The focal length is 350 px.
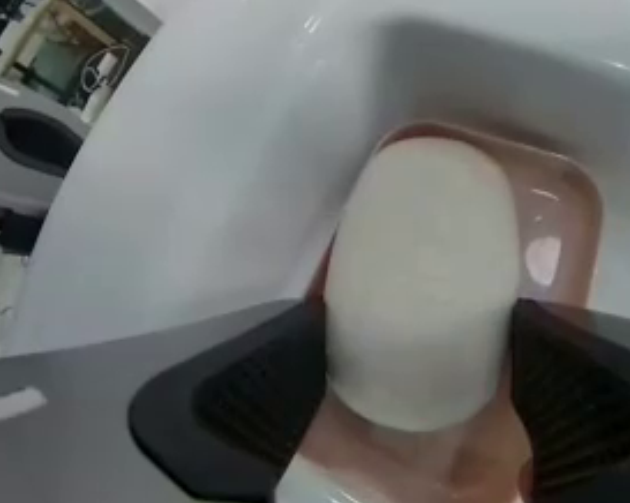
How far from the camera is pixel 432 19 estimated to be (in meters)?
0.084

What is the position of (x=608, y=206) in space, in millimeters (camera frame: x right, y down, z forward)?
(92, -8, 86)

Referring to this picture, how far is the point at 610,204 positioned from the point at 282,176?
11.0 centimetres

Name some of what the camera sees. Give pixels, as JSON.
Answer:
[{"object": "translucent pinkish-brown plastic soap dish", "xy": [568, 213]}]

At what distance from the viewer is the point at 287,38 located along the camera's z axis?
4.17 inches

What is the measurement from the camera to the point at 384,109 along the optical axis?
11.4cm

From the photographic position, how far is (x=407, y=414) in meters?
0.106

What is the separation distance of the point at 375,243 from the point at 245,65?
0.074 m

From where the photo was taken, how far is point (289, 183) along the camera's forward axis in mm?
121

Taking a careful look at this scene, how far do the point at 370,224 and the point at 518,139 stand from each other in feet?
0.190

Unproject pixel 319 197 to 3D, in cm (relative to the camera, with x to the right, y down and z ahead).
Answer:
(0.1, -1.9, 12.7)

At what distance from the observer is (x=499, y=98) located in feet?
0.295

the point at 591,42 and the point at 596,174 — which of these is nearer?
the point at 591,42

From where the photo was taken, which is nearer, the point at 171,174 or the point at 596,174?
the point at 596,174

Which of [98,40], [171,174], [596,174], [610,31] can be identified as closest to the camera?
[610,31]

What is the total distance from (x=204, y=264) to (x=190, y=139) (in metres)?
0.042

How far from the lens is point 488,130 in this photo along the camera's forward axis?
10.4 cm

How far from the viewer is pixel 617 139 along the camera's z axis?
73 millimetres
